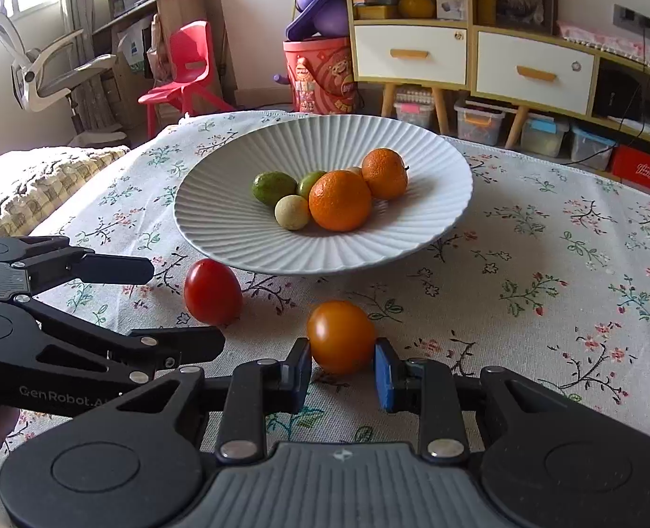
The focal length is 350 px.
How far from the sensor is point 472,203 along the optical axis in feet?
0.84

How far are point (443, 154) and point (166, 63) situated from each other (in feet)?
5.11

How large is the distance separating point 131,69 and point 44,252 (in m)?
1.97

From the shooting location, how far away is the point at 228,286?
183mm

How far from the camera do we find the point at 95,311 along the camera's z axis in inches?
8.33

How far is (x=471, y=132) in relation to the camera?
1.02 metres

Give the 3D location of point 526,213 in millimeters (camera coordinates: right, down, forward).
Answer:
(159, -40, 243)

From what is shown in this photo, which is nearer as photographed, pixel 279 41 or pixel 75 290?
pixel 75 290

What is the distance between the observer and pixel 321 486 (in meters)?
0.05

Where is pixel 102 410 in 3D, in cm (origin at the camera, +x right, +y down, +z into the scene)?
(-4.9, 3.2, 6.1)

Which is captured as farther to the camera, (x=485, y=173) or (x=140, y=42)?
(x=140, y=42)

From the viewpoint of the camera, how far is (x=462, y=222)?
241 millimetres

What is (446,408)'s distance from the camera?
0.07 metres

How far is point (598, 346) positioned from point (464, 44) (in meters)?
0.97

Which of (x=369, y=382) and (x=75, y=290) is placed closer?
(x=369, y=382)

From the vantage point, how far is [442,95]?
979 millimetres

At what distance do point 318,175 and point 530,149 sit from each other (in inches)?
40.46

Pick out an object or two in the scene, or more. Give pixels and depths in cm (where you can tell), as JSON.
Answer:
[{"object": "orange tomato", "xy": [340, 337], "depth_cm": 13.2}, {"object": "red chair", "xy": [184, 68], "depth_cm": 127.1}, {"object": "cushion", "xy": [29, 180]}]
